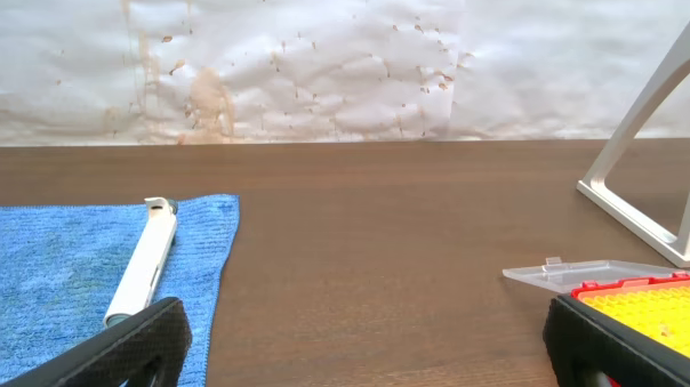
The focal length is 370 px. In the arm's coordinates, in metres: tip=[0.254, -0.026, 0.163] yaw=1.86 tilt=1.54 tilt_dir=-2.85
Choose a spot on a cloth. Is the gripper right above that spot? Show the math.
Cloth: at (66, 243)
Where the gripper would land: below the image
Error right in the image ≈ -0.293 m
Error up in the image ≈ 0.203 m
Image right, in the arm's axes = (cos(yaw), sin(yaw)) = (cos(1.86), sin(1.86)) = (-0.285, 0.958)
Image up, in the arm's axes = (-sin(yaw), cos(yaw)) = (-0.958, -0.285)
Move = error right × image right + error up × image up = -0.293 × (-0.285, 0.958) + 0.203 × (-0.958, -0.285) = (-0.111, -0.339) m
New position = tip + move = (0.254, -0.026) + (-0.111, -0.339) = (0.143, -0.365) m
Length of the move = √((-0.111)² + (-0.339)²) = 0.357 m
Lined up (within 0.02 m)? 0.357 ≥ 0.02, so no
